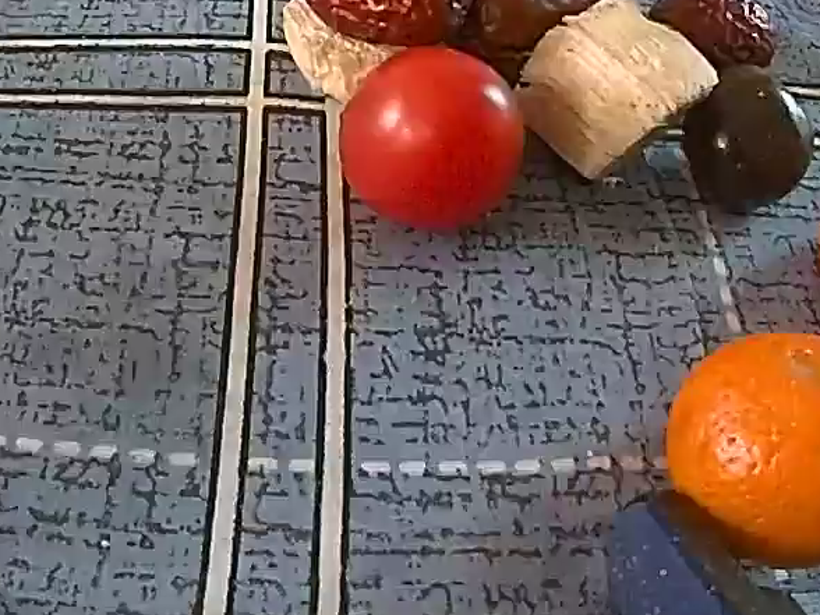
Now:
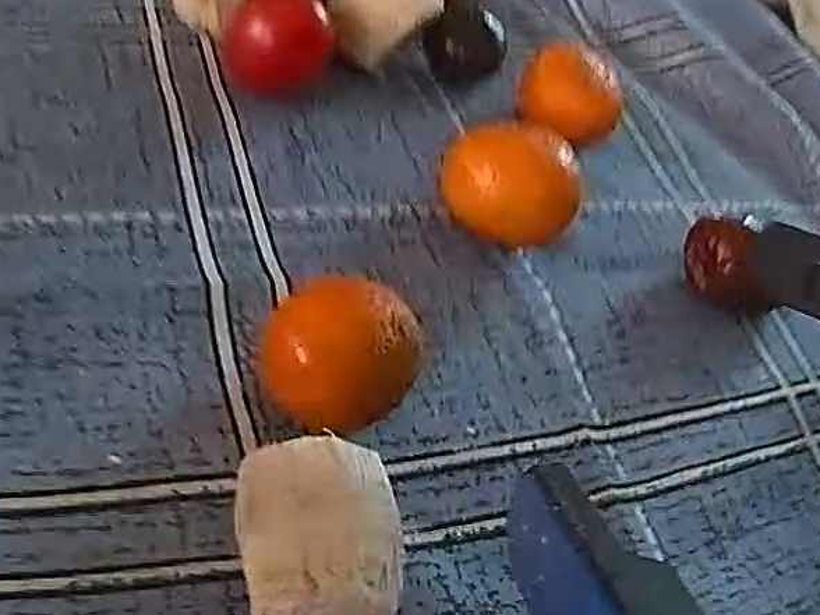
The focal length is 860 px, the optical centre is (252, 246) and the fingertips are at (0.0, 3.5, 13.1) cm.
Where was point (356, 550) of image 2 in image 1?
out of view
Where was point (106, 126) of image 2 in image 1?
[130, 275]
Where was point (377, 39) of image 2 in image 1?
[602, 133]
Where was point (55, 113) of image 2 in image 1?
[59, 247]
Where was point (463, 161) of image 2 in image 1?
[712, 410]
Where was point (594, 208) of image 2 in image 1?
out of view
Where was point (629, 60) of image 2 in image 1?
out of view
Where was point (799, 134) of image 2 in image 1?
out of view
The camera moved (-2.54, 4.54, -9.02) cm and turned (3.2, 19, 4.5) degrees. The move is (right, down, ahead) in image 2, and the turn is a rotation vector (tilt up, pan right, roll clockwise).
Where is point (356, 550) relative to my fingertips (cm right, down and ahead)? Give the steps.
Match in image 1: out of view, so can't triangulate
Estimated depth ≈ 12.7 cm
Right of the camera ≈ 1.6 cm
Down from the camera ≈ 4.7 cm
Offset = (right, down, depth) - fingertips = (1.6, 4.7, 12.7) - (0.0, 3.5, 13.1) = (1.6, 1.2, -0.4) cm
Between the fingers? maybe
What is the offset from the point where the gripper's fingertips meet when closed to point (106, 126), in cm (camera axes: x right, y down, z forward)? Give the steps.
Match in image 1: (130, 275)
Lens distortion: small
Without the rotation = (130, 275) rotated by (-3.2, -19, -4.5) degrees = (-183, 352)
Parallax in x = -183 - 106 = -289 px
Pixels from centre = -183 - 252 = -435 px
Depth = (focal length * move right - pixels from centre * move ahead) / parallax = (860 * (-2.54) - (-435) * (-9.02)) / (-289) = (-2184.4 - 3923.7) / (-289) = -6108.1 / (-289) = 21.1 cm
Right of the camera = (x - centre x) * depth / focal length = (106 - 252) * 21.1 / 860 = -3.6 cm
Down from the camera = (y - centre y) * depth / focal length = (126 - 246) * 21.1 / 860 = -2.9 cm
Offset = (right, down, depth) - fingertips = (-3.6, -2.9, 21.1) - (0.0, 3.5, 13.1) = (-3.6, -6.4, 8.0) cm
Between the fingers? no
